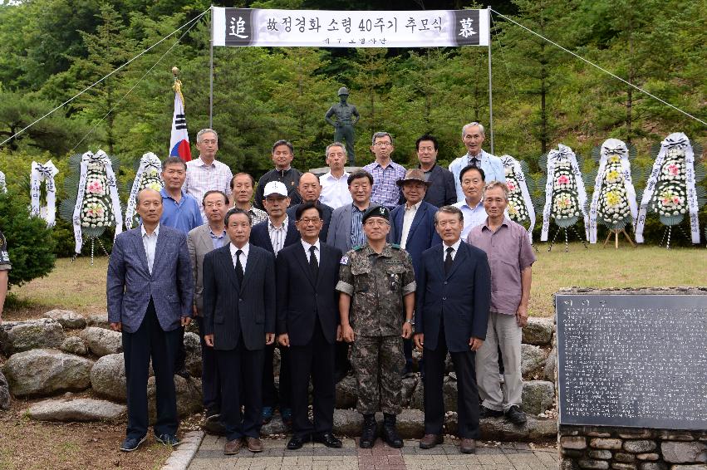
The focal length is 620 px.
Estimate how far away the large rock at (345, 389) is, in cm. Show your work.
Endpoints: (347, 375), (346, 408)
True size ~ 27.7 cm
Apparent size = sqrt((347 - 346)**2 + (408 - 375)**2) = 33 px
Depth = focal length * true size / apparent size = 620 * 27.7 / 33 = 520.4 cm
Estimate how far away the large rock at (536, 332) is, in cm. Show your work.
Endpoints: (522, 331), (554, 331)
True size ~ 30.1 cm
Apparent size = 554 - 522 = 32 px
Depth = focal length * true size / apparent size = 620 * 30.1 / 32 = 583.2 cm
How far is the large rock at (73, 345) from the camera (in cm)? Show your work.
Endpoints: (60, 345), (87, 351)
True size ~ 25.7 cm
Apparent size = sqrt((87 - 60)**2 + (351 - 345)**2) = 28 px
Depth = focal length * true size / apparent size = 620 * 25.7 / 28 = 569.1 cm
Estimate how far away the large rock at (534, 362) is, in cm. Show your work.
Endpoints: (529, 344), (529, 379)
True size ~ 31.7 cm
Apparent size = 379 - 344 = 35 px
Depth = focal length * true size / apparent size = 620 * 31.7 / 35 = 561.5 cm
